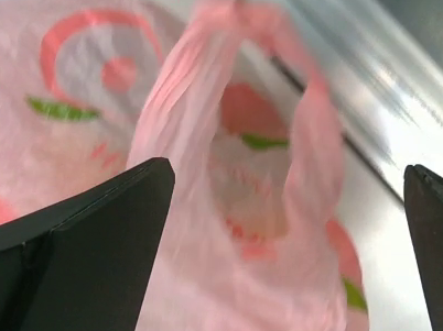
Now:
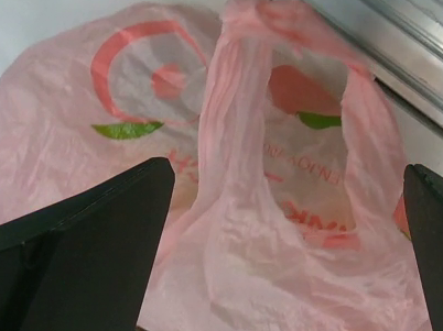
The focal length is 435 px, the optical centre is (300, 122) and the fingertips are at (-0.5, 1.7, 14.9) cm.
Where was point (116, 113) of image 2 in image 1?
[54, 91]
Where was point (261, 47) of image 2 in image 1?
[228, 45]
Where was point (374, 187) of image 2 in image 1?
[312, 200]
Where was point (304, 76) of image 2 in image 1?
[254, 96]
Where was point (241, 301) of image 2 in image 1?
[161, 305]
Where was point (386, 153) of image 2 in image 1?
[328, 169]
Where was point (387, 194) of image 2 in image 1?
[323, 208]
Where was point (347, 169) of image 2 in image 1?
[288, 180]
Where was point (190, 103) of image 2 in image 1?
[135, 100]
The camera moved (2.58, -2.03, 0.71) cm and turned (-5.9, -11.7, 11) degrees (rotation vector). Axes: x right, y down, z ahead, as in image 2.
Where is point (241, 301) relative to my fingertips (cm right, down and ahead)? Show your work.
Match in image 1: (161, 305)
Lens distortion: small
Corrected for the turn = (161, 305) rotated by (5.9, 11.7, -11) degrees = (287, 262)
Disparity in x = 287 − 241 = 46 px
Pixels from centre = 287 − 300 = -13 px
Depth = (focal length × move right − pixels from centre × move ahead) / disparity = (435 × 2.58 − (-13) × 0.71) / 46 = (1122.3 − (-9.23)) / 46 = 1131.53 / 46 = 24.6 cm
Right of the camera = (x − centre x) × depth / focal length = (241 − 300) × 24.6 / 435 = -3.3 cm
Down from the camera = (y − centre y) × depth / focal length = (301 − 122) × 24.6 / 435 = 10.1 cm
From the fingertips = (right, down, depth) − fingertips = (-3.3, 10.1, 24.6) − (-0.5, 1.7, 14.9) = (-2.8, 8.4, 9.7) cm
Would the fingertips close on that exact spot? no
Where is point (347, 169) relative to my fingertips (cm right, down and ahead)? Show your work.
Match in image 1: (288, 180)
Lens distortion: small
Corrected for the turn = (288, 180) rotated by (5.9, 11.7, -11) degrees = (384, 128)
Disparity in y = 128 − 169 = -41 px
Pixels from centre = 128 − 122 = 6 px
Depth = (focal length × move down − pixels from centre × move ahead) / disparity = (435 × (-2.03) − 6 × 0.71) / (-41) = (-883.05 − 4.26) / (-41) = -887.31 / (-41) = 21.6 cm
Right of the camera = (x − centre x) × depth / focal length = (347 − 300) × 21.6 / 435 = 2.3 cm
Down from the camera = (y − centre y) × depth / focal length = (169 − 122) × 21.6 / 435 = 2.3 cm
From the fingertips = (right, down, depth) − fingertips = (2.3, 2.3, 21.6) − (-0.5, 1.7, 14.9) = (2.8, 0.6, 6.7) cm
Would the fingertips close on that exact spot? no
